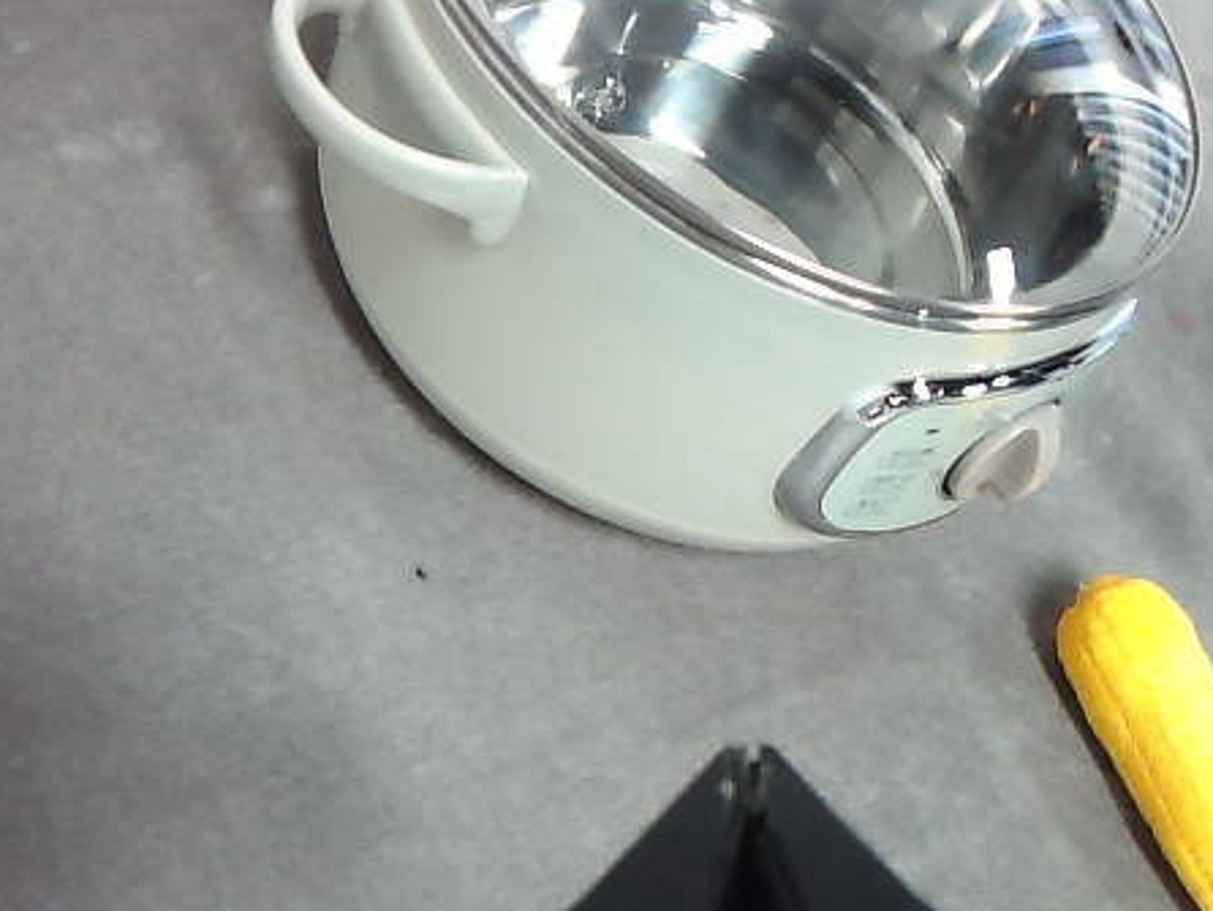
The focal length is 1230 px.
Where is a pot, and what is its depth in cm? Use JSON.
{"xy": [648, 349], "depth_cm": 30.1}
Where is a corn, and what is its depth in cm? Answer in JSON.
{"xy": [1187, 768], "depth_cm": 39.9}
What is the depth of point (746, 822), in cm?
11.1
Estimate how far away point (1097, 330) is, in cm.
33.1
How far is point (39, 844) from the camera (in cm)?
29.0
